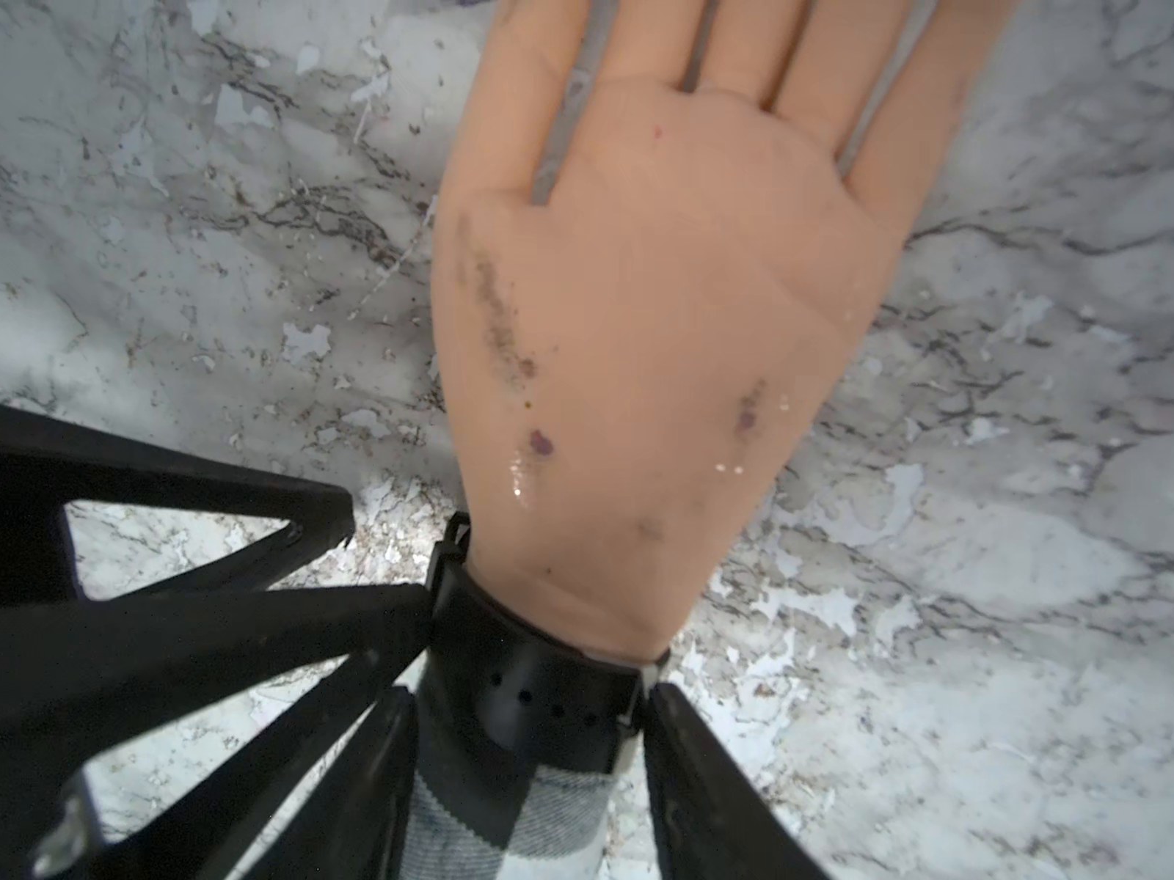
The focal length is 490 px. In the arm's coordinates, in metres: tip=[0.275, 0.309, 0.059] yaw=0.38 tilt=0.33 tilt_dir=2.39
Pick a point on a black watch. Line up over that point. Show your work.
Black watch: at (549, 701)
Spot straight below the gripper: (545, 589)
Offset right in the picture: about 0.006 m
Offset up in the picture: about 0.004 m
Picture right, in the arm's axes = (cos(yaw), sin(yaw)) = (cos(0.38), sin(0.38)) = (0.929, 0.371)
Picture up, in the arm's axes = (-sin(yaw), cos(yaw)) = (-0.371, 0.929)
Move = offset right * picture right + offset up * picture up = 0.006 * (0.929, 0.371) + 0.004 * (-0.371, 0.929) = (0.004, 0.006) m
Goal = tip + move = (0.275, 0.309) + (0.004, 0.006) = (0.279, 0.315) m
Length of the move = sqrt(0.004^2 + 0.006^2) = 0.007 m
Lined up already (within 0.02 m)? 0.007 < 0.02, so yes
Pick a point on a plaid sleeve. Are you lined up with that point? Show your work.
Plaid sleeve: at (506, 817)
Spot straight below the gripper: (545, 589)
Offset right in the picture: about -0.003 m
Offset up in the picture: about -0.020 m
Picture right, in the arm's axes = (cos(yaw), sin(yaw)) = (cos(0.38), sin(0.38)) = (0.929, 0.371)
Picture up, in the arm's axes = (-sin(yaw), cos(yaw)) = (-0.371, 0.929)
Move = offset right * picture right + offset up * picture up = -0.003 * (0.929, 0.371) + (-0.020) * (-0.371, 0.929) = (0.005, -0.020) m
Goal = tip + move = (0.275, 0.309) + (0.005, -0.020) = (0.280, 0.289) m
Length of the move = sqrt(0.005^2 + (-0.020)^2) = 0.021 m
Lined up (within 0.02 m)? 0.021 >= 0.02, so no
